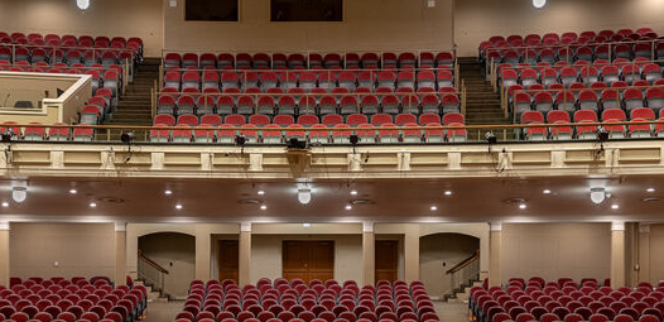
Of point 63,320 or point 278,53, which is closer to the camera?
point 63,320

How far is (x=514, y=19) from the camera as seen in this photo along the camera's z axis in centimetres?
2548

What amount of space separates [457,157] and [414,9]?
11.4 m

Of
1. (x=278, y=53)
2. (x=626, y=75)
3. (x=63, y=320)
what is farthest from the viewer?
(x=278, y=53)

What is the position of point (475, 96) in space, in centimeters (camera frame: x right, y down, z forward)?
(379, -170, 2062)

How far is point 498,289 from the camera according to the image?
694 inches

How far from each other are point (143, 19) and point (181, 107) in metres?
8.66

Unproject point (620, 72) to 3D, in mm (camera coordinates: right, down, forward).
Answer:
(7289, -2234, 19758)

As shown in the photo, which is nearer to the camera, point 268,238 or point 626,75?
point 626,75

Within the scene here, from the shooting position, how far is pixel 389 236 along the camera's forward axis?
25.1 m

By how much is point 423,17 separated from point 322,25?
317 centimetres

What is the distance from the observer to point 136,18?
25.6 m

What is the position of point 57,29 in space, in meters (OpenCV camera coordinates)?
(-8.99, -4.30, 25.25)

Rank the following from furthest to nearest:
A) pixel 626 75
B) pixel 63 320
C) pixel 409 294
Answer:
pixel 626 75
pixel 409 294
pixel 63 320

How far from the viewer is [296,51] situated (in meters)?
24.4

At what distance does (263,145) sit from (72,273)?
12.6 metres

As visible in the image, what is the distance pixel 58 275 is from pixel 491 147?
618 inches

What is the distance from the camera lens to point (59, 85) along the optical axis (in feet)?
62.0

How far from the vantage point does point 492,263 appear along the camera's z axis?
2121 cm

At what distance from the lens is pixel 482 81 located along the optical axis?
22063mm

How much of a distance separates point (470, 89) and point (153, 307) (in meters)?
10.5

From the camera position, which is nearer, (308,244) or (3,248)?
(3,248)

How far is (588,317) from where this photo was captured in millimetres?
13679
